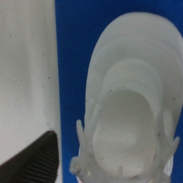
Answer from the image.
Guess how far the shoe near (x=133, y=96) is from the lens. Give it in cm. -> 12.1 centimeters, roughly.
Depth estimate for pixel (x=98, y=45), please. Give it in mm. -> 122 millimeters.
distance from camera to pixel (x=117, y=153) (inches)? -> Close to 5.4 inches.
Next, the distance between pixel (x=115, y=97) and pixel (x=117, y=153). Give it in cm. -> roughly 3.7 centimeters
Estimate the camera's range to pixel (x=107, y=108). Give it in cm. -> 12.7 centimeters, roughly.
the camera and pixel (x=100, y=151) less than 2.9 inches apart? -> no
